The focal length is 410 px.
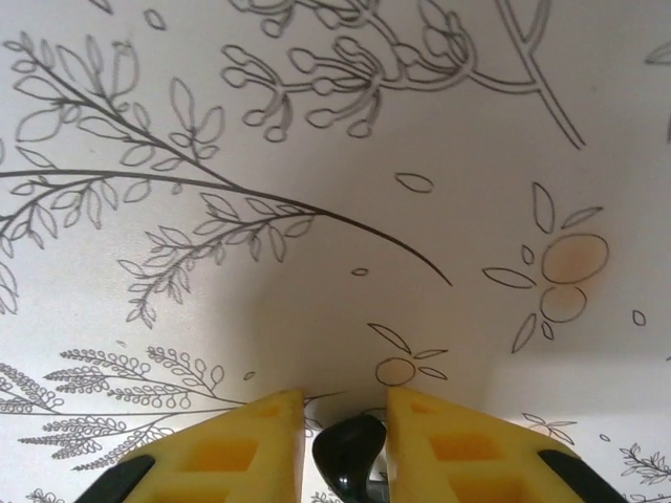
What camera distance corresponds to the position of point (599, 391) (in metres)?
0.09

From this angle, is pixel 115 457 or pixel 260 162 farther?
pixel 115 457

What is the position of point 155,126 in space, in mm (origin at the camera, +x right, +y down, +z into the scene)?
(-30, -21, 67)

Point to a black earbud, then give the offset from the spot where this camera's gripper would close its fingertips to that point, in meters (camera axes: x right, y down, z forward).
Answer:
(350, 458), offset (0.002, 0.010, -0.003)

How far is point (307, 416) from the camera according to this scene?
9.4 cm

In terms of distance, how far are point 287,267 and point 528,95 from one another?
0.167ft

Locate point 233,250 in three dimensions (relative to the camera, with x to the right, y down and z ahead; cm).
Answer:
(-2.0, 0.0, 7.6)

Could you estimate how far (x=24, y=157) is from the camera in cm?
6.9

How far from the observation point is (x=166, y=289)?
0.08 m

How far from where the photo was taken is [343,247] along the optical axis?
0.08 m

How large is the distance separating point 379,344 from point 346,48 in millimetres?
56

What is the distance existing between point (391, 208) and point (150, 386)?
65 mm

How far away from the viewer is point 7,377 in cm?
8.8

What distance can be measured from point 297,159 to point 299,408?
0.159 ft

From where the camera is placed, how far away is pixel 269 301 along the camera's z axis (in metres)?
0.08

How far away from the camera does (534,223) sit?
0.07 metres

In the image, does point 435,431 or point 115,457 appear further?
point 115,457
